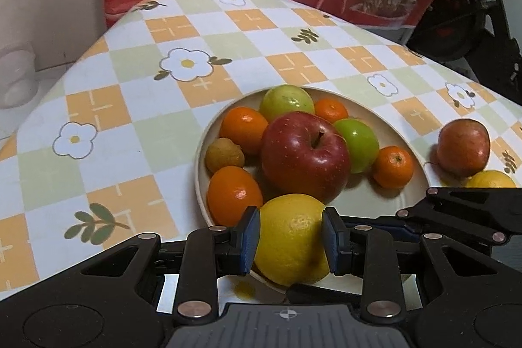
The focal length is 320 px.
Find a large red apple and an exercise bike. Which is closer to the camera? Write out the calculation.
Large red apple: pixel (306, 157), depth ≈ 19.9 cm
Exercise bike: pixel (451, 31), depth ≈ 126.8 cm
Compare the depths: 19.9 < 126.8
Answer: large red apple
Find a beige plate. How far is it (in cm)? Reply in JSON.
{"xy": [363, 198], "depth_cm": 26.3}
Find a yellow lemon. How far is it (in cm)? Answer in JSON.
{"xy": [289, 256], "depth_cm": 14.5}
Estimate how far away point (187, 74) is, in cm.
30.3
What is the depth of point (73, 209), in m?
0.188
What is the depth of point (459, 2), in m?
1.179
